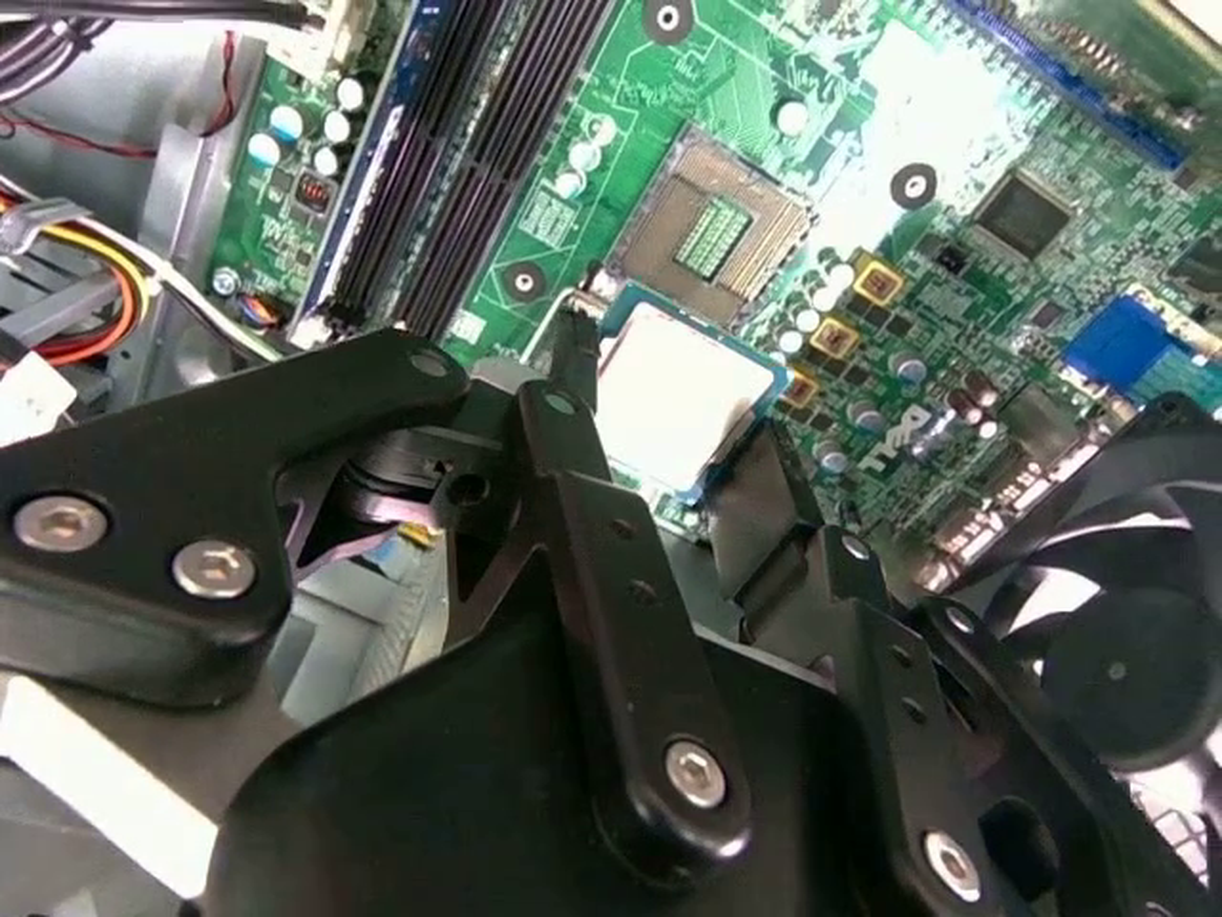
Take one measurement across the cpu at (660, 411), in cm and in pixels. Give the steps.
Physical span ≈ 3.5 cm
Opposite edges: (625, 473), (710, 325)
Span in pixels = √((710 − 625)² + (473 − 325)²) = 171 px
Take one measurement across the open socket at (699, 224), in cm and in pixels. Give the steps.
Physical span ≈ 4.0 cm
Opposite edges: (648, 194), (776, 270)
Span in pixels = √((776 − 648)² + (270 − 194)²) = 149 px
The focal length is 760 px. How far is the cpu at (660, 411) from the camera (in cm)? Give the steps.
Depth = focal length × physical span ÷ span in pixels = 760 × 3.5 ÷ 171 = 15.6 cm
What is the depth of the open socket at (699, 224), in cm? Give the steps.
Depth = focal length × physical span ÷ span in pixels = 760 × 4.0 ÷ 149 = 20.4 cm
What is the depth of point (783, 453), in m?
0.14
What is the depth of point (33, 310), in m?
0.17
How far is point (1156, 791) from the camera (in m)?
0.14
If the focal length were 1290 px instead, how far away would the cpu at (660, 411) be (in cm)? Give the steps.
Depth = focal length × physical span ÷ span in pixels = 1290 × 3.5 ÷ 171 = 26.4 cm
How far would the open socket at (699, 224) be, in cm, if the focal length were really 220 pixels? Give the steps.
Depth = focal length × physical span ÷ span in pixels = 220 × 4.0 ÷ 149 = 5.9 cm
